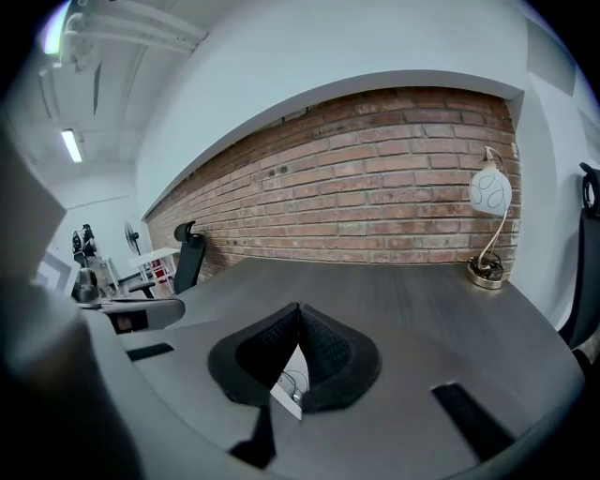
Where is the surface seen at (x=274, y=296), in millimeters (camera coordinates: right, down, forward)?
(-85, 189, 436)

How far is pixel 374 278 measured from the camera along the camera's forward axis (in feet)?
1.456

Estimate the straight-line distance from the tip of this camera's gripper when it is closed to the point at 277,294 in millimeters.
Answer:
370

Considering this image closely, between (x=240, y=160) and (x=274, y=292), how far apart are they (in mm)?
719

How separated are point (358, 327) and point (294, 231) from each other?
0.491 meters

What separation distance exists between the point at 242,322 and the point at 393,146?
74.2 cm

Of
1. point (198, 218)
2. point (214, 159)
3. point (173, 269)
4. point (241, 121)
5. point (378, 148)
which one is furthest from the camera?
point (173, 269)

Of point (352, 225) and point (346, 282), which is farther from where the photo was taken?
point (352, 225)

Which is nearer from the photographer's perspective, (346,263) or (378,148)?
(378,148)

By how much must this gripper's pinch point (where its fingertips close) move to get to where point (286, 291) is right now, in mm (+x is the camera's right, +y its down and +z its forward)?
(-41, 125, 354)

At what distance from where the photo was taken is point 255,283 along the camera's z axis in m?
0.532

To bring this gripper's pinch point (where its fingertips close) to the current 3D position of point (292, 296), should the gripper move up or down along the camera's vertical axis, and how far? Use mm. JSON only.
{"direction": "down", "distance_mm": 130}

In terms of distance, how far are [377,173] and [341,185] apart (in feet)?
0.462

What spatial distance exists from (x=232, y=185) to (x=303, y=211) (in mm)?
493

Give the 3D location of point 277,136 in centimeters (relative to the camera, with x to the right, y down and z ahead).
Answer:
(-10.6, -48.1, 58.0)

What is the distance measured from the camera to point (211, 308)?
38.6 centimetres

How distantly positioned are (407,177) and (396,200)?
9.2cm

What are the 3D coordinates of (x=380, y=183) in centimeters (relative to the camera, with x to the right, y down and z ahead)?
(29.2, -20.3, 46.2)

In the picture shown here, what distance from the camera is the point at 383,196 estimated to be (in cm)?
46.8

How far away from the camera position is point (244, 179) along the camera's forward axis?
0.734 metres

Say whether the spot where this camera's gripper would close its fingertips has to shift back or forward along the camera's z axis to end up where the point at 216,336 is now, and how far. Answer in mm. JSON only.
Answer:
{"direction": "forward", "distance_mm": 174}

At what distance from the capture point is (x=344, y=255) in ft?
1.956

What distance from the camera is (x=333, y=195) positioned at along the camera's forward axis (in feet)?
1.807

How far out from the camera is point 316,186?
22.47 inches

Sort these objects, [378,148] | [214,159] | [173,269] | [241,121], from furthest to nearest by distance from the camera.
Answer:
1. [173,269]
2. [214,159]
3. [241,121]
4. [378,148]

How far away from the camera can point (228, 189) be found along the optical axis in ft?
2.670
